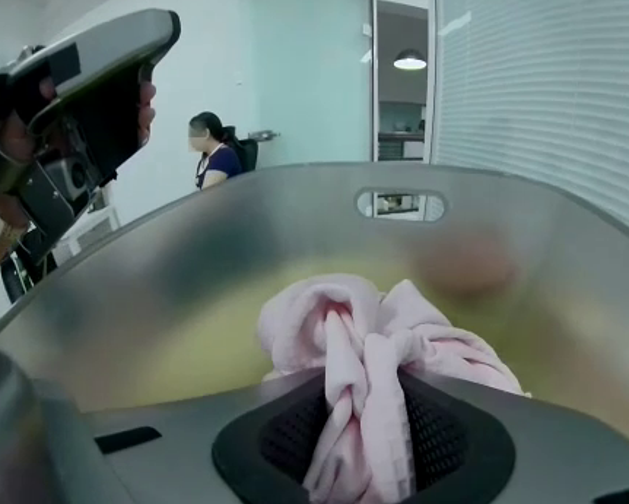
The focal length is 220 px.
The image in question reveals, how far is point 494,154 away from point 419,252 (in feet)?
1.743

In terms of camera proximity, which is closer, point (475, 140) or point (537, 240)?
point (537, 240)

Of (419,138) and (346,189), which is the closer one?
(346,189)

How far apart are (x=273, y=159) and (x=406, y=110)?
1489mm

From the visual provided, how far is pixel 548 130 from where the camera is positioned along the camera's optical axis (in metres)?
0.267

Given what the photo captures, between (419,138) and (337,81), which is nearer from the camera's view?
(337,81)

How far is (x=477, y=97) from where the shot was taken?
451mm

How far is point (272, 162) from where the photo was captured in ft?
5.644

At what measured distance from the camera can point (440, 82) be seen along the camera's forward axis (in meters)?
0.602

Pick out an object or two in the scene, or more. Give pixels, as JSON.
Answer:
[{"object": "pink cloth", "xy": [358, 351]}]

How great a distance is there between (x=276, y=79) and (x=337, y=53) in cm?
48.3

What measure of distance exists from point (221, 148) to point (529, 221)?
4.781 ft

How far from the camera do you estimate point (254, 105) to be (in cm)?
149.7

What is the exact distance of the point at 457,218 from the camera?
0.562ft

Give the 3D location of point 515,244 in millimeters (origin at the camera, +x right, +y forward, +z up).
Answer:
(182, 148, 8)

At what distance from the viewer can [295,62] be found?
4.391 feet

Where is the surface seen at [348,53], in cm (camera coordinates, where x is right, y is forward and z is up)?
(16.6, 129.6, 146.1)

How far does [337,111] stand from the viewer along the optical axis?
5.011 feet
